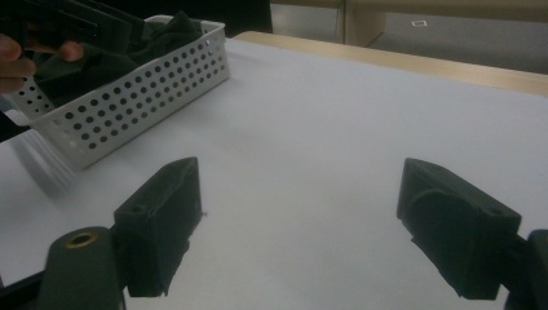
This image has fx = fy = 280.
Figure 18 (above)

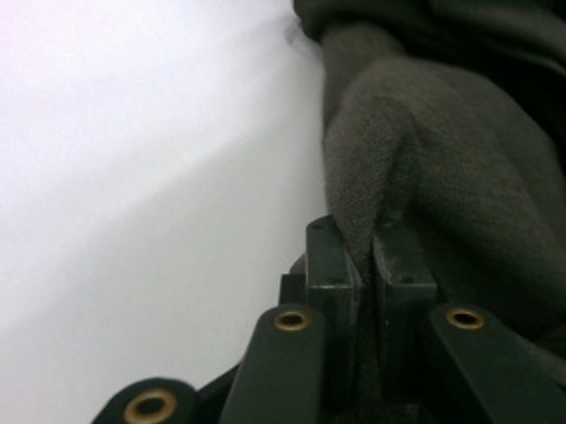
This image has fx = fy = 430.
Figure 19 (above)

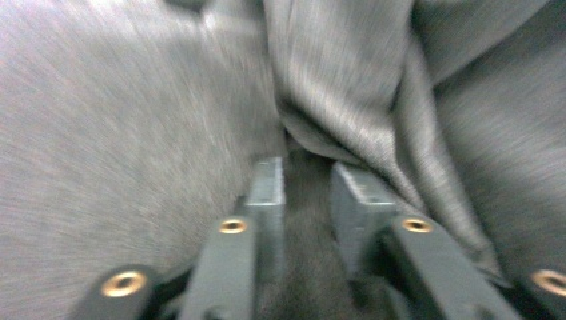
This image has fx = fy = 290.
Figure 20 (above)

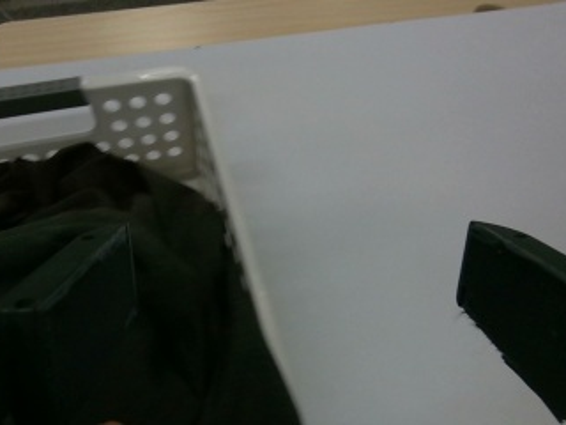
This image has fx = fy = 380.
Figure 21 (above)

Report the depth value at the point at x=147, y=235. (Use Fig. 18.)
roughly 64 mm

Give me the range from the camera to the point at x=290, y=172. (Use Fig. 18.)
roughly 301 mm

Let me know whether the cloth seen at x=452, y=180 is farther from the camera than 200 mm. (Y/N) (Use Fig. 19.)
N

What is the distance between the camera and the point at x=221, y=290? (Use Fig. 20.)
roughly 51 mm

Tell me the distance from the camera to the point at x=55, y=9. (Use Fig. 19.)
roughly 302 mm

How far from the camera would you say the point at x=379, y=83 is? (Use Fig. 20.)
roughly 89 mm

